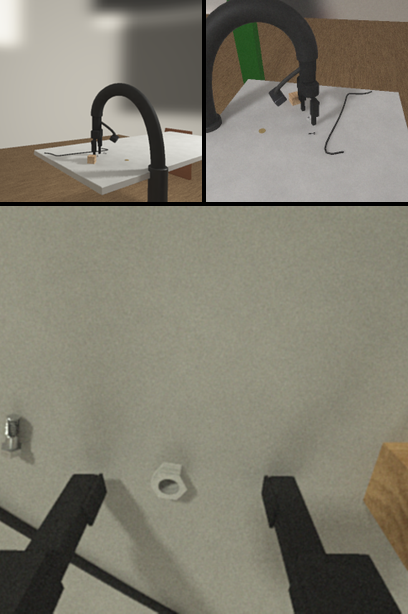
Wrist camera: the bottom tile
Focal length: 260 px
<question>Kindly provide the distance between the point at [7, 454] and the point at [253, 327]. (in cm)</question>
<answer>12.7 cm</answer>
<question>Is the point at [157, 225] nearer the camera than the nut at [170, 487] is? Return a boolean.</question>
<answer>True</answer>
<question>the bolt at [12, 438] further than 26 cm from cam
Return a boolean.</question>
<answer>False</answer>
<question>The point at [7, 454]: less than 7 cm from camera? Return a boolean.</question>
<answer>False</answer>
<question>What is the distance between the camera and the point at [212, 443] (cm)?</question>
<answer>12.5 cm</answer>
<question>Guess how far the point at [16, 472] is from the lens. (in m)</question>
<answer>0.140 m</answer>
